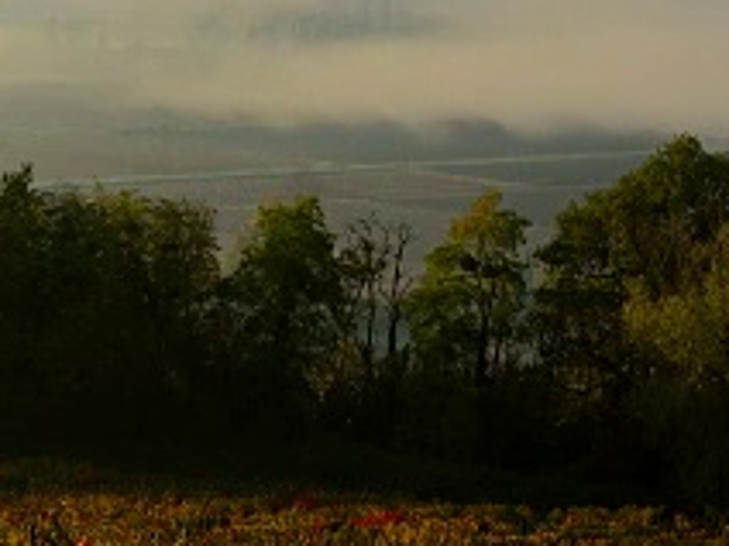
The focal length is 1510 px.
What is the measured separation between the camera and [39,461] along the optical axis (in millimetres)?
68345

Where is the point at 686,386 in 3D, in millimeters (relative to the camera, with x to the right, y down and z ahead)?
(14809, 5370, 72562)

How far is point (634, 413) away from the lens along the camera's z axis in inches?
2946

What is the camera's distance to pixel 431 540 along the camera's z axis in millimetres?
50674

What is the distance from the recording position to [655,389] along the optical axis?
2902 inches

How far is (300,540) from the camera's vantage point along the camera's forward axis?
4736 centimetres

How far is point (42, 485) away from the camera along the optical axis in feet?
197

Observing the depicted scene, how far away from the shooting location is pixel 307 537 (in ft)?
160

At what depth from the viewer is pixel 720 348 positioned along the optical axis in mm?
72793

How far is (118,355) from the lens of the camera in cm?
7758
